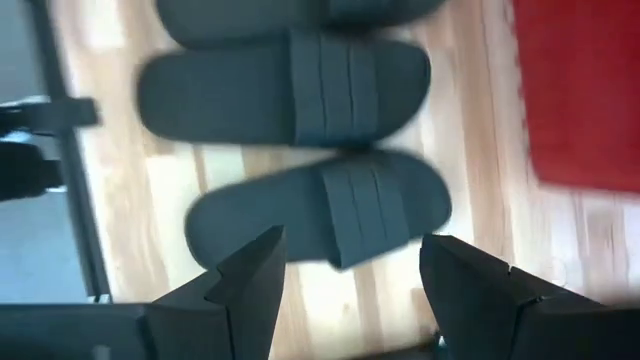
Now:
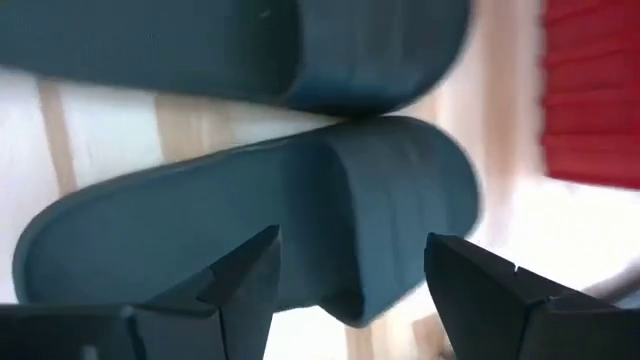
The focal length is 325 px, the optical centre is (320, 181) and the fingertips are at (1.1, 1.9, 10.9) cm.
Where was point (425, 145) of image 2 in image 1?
[393, 166]
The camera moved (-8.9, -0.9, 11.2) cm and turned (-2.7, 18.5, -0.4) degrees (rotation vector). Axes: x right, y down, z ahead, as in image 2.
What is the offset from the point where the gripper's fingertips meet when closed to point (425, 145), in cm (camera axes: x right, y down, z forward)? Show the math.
Same point in image 1: (393, 166)
Lens distortion: small
With the camera's turn undone = (393, 166) rotated by (2.7, -18.5, 0.4) degrees = (287, 151)
Shift in x = 287 − 425 = -138 px
Pixels from centre = 287 − 320 = -33 px
Depth = (focal length × move right − pixels from centre × move ahead) / shift = (325 × (-8.9) − (-33) × 11.2) / (-138) = (-2892.5 − (-369.6)) / (-138) = -2522.9 / (-138) = 18.3 cm
Right of the camera = (x − centre x) × depth / focal length = (425 − 320) × 18.3 / 325 = 5.9 cm
Down from the camera = (y − centre y) × depth / focal length = (145 − 181) × 18.3 / 325 = -2.0 cm
Offset = (right, down, depth) − fingertips = (5.9, -2.0, 18.3) − (1.1, 1.9, 10.9) = (4.8, -3.9, 7.4) cm
Between the fingers? no
